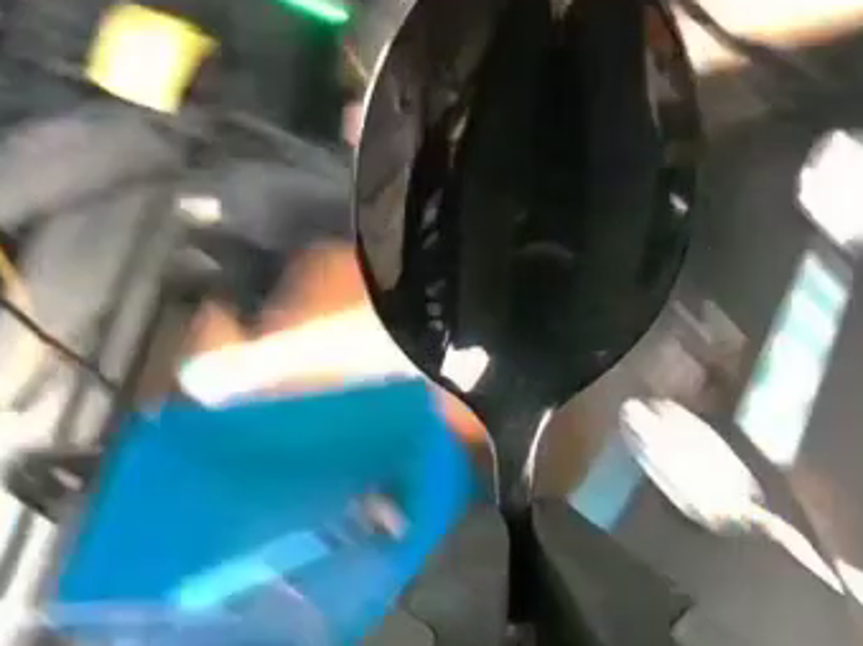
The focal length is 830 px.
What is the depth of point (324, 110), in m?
0.272
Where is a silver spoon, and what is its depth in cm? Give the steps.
Location: (530, 179)
Edge pixels: (362, 272), (678, 272)
Apparent size = 678 - 362 = 316 px
True size ≈ 3.9 cm
Distance from the camera = focal length × true size / apparent size = 830 × 3.9 / 316 = 10.2 cm
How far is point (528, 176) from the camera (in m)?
0.101
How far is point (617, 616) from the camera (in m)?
0.072
